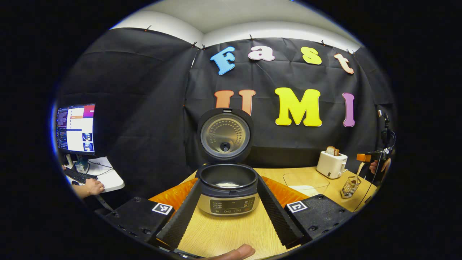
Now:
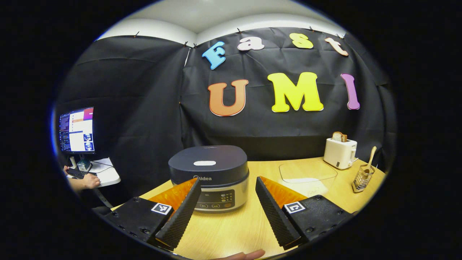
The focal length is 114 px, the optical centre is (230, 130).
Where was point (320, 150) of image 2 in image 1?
[314, 161]
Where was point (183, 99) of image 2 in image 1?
[188, 102]
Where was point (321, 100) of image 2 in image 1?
[320, 117]
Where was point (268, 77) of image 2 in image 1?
[275, 91]
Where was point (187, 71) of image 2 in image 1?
[193, 73]
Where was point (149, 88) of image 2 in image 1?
[155, 87]
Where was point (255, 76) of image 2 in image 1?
[262, 87]
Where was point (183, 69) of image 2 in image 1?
[189, 70]
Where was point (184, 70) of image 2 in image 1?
[191, 72]
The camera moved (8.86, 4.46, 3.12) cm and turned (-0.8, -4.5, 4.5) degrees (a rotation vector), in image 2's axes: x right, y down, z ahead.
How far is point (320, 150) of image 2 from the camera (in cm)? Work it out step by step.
Same point in image 1: (314, 161)
Lens distortion: too large to triangulate
Depth ≈ 55.1 cm
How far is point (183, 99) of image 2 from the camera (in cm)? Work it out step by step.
Same point in image 1: (188, 102)
Lens distortion: too large to triangulate
Depth ≈ 87.0 cm
